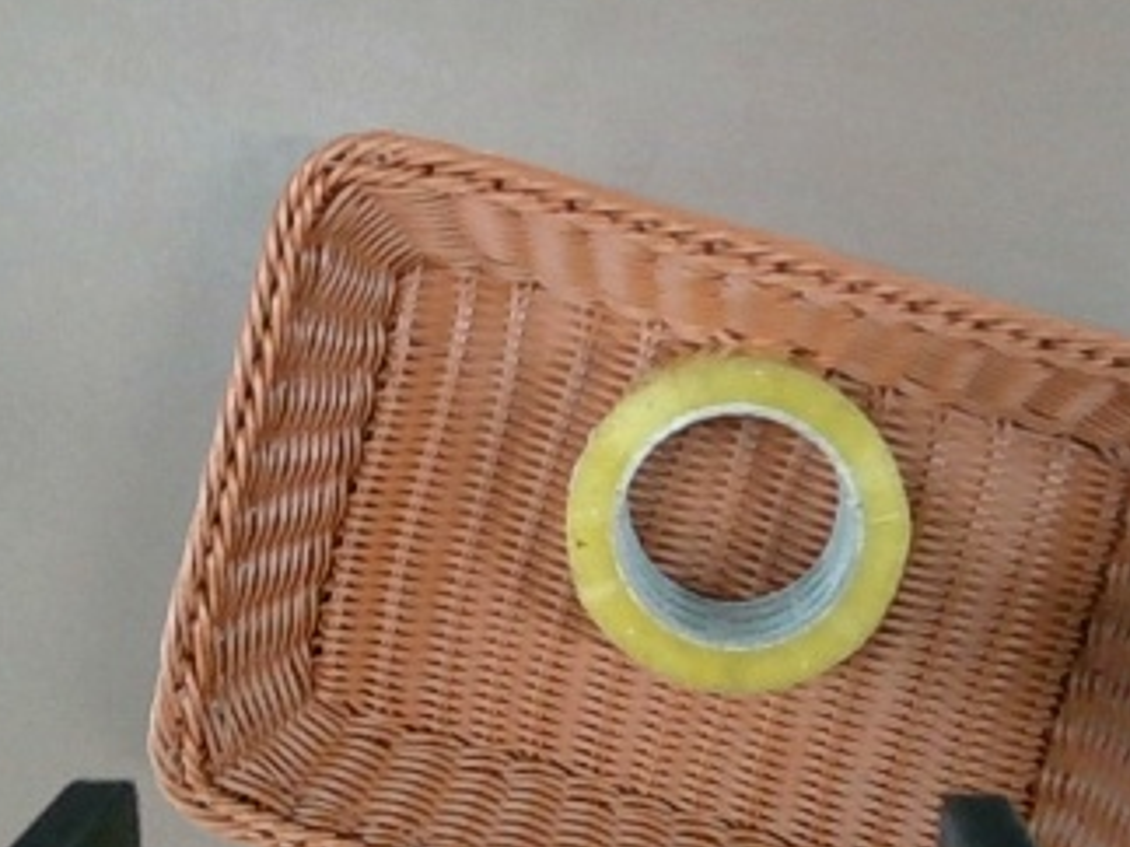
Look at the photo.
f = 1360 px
[request] Could you tell me the width of the tape (meters)? Round it. Use a full sentence.
[reply] A grasp on the tape requires a jaw opening of about 0.11 meters.
[request] Camera distance of the tape (meters)? Round it. Use a full sentence.
[reply] From where the picture was taken, the tape is about 0.45 meters away.
[request] For this image, determine the depth of the brown basket. Report lengths in meters. Round it. Use a full sentence.
[reply] The brown basket appears at a camera distance of 0.51 meters.
